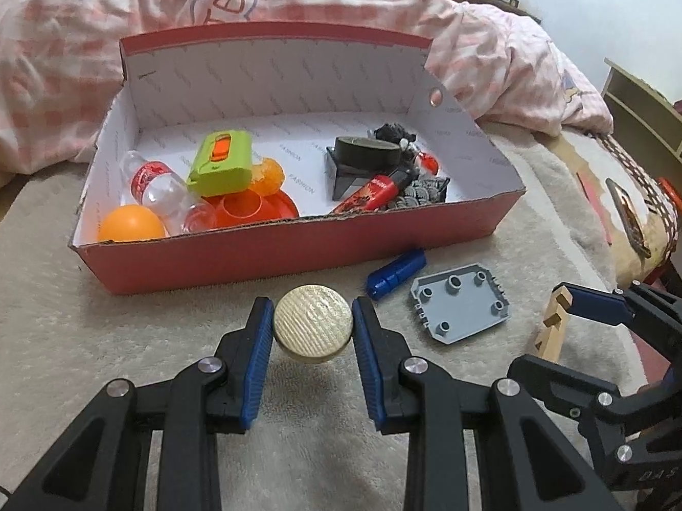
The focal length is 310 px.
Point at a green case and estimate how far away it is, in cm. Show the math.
Pixel: (222, 163)
Edges: (190, 166), (253, 161)
Size in pixels = √((253 − 190)² + (166 − 161)²) = 63 px
Actual size ≈ 3.8 cm
Depth = focal length × actual size ÷ size in pixels = 310 × 3.8 ÷ 63 = 18.7 cm
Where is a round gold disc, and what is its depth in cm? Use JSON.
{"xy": [312, 325], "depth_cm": 11.0}
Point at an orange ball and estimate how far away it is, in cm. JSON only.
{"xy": [131, 225], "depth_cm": 14.3}
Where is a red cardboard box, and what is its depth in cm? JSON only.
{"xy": [298, 250], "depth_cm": 15.9}
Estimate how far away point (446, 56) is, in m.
0.292
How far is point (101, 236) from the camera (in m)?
0.138
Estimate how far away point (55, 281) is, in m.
0.150
